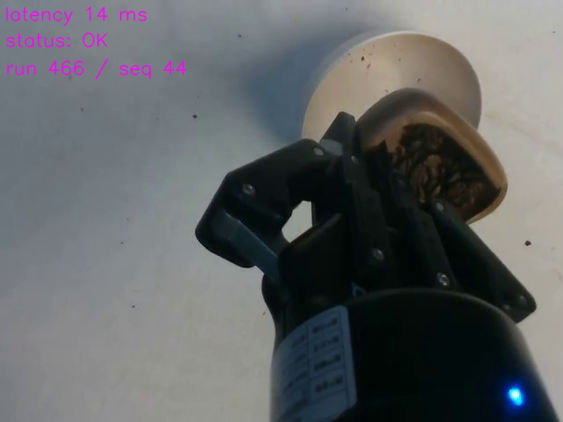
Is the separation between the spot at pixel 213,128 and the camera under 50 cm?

Yes

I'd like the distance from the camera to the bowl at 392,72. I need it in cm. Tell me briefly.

37.2 cm or so.

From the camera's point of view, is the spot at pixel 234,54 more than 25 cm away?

Yes

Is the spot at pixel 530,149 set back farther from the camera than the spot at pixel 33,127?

Yes

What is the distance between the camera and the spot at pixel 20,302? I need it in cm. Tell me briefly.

It's 44.3 cm away.

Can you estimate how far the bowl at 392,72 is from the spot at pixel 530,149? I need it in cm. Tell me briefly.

My estimate is 14.0 cm.

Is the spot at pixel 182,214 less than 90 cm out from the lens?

Yes

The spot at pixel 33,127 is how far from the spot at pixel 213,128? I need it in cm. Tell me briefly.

Best guess: 11.8 cm.

